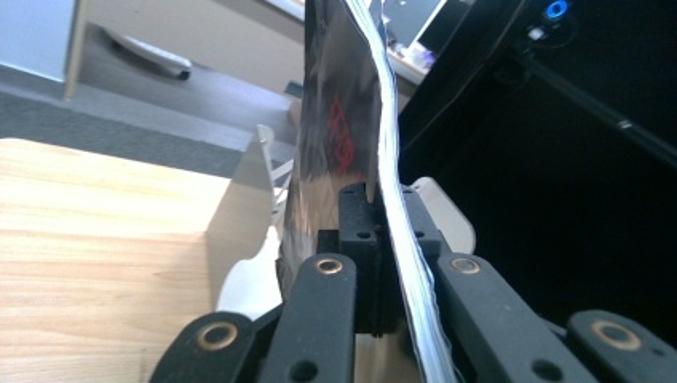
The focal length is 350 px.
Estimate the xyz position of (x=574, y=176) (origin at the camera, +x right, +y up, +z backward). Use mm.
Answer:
(848, 55, -1243)

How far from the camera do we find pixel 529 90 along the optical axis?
4.758ft

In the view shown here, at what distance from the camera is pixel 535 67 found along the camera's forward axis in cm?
139.1

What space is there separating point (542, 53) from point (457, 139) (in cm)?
49.6

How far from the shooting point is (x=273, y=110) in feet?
7.346

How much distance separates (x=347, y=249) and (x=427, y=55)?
7.717 feet

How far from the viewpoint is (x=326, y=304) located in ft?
0.199

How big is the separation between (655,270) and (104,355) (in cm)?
135.6

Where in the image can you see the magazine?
[336, 120]

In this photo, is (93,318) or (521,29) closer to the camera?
(93,318)

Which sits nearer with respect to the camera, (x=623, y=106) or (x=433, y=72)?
(x=623, y=106)

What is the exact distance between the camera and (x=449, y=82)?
1.563m

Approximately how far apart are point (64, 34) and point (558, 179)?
1.843 metres

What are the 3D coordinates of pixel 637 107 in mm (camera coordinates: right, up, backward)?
(956, 269, -1100)

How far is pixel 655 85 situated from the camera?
1.077 m

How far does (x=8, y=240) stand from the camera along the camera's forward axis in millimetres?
314

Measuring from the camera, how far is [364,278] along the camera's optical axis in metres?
0.081
